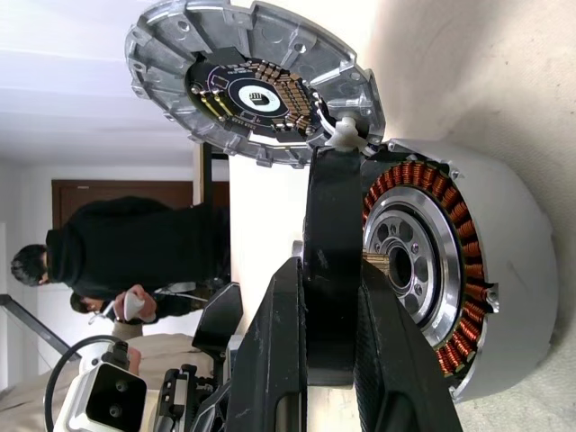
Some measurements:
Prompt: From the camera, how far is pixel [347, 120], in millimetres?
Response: Somewhere near 117 mm.

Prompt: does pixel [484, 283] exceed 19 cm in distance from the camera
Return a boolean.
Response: false

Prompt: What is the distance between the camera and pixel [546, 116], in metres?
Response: Approximately 0.101 m.

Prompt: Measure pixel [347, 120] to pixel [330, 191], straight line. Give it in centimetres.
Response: Roughly 4.2 cm in a straight line.

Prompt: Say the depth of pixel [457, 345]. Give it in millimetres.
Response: 100 mm from the camera.

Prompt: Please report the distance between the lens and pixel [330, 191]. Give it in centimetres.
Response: Maybe 8.5 cm.

